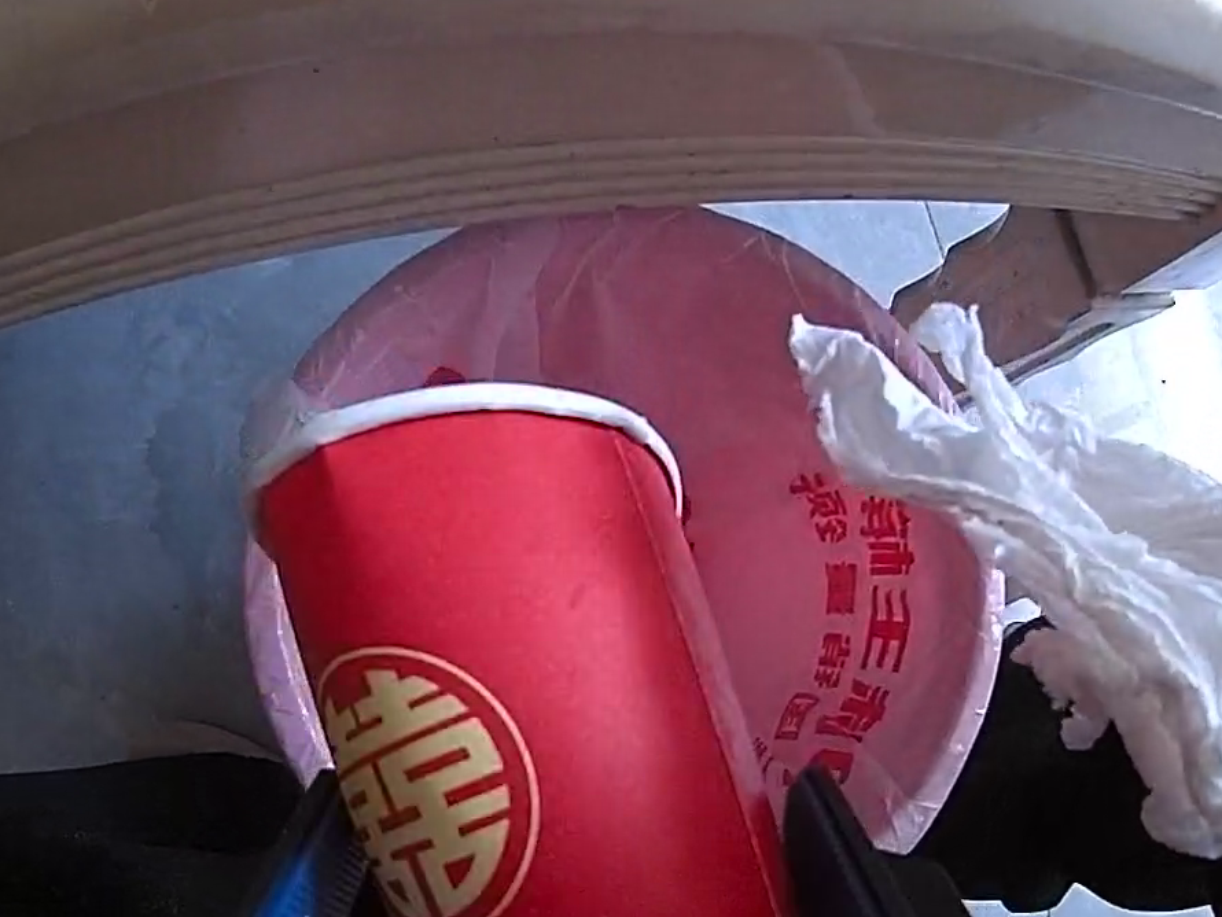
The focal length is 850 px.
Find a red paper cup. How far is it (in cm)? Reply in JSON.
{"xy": [507, 634], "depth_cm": 9.2}
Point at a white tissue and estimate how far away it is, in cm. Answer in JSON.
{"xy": [1215, 617], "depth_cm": 7.4}
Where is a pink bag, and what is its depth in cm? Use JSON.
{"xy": [857, 610], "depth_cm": 35.7}
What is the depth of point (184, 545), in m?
0.499
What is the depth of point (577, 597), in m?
0.096
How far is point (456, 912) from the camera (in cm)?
8.8
